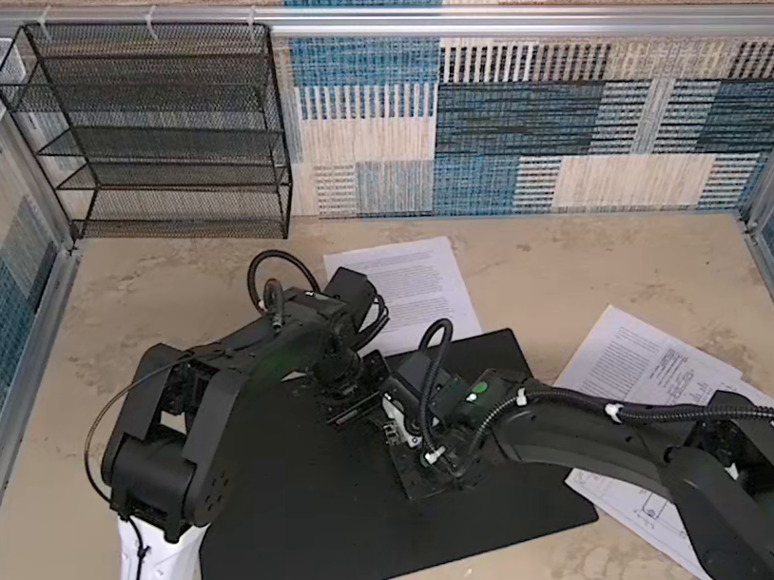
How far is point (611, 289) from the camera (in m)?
1.15
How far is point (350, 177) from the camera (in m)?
1.21
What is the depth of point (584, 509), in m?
0.91
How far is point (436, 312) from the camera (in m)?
1.12
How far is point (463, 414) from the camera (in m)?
0.67
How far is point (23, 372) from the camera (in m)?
1.11
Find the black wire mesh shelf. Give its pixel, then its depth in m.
(140, 130), 1.126 m
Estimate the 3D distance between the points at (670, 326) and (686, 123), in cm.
32.5
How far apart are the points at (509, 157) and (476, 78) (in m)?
0.17
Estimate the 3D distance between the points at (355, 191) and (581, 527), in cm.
64.6
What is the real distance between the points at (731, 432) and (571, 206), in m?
0.77
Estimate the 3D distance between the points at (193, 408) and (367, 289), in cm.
32.0
